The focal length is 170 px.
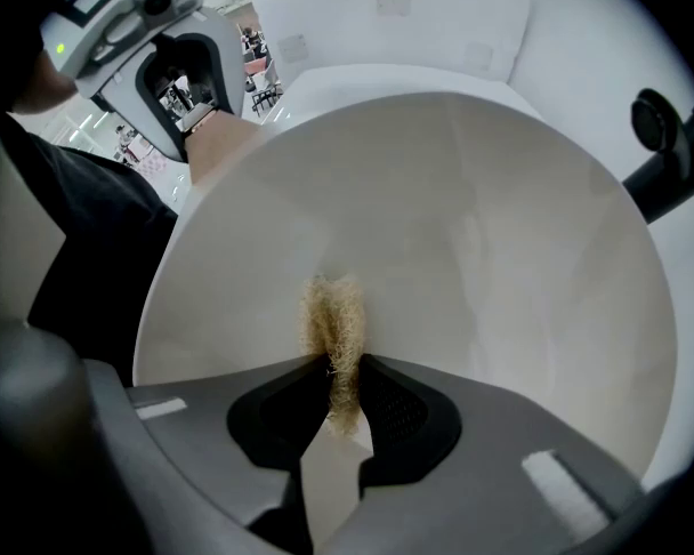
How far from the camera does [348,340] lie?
0.10 metres

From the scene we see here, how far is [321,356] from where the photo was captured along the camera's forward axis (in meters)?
0.10

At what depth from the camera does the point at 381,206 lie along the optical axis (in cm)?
11.8

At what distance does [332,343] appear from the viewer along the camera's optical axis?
100mm

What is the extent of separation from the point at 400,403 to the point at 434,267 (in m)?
0.08

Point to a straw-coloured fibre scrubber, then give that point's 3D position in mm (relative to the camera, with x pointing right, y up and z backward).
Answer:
(335, 335), at (-7, -35, -101)

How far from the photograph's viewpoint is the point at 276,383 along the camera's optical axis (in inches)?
2.63

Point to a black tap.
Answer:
(669, 139)

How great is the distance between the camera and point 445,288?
0.332 feet

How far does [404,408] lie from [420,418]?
11 mm

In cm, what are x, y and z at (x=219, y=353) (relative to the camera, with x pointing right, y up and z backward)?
(-9.9, -5.9, -11.2)

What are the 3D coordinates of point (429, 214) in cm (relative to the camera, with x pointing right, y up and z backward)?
(5.6, 4.3, -10.6)

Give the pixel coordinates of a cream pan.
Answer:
[463,235]

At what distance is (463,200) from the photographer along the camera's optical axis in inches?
3.98

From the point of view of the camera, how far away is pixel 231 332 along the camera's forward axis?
117mm
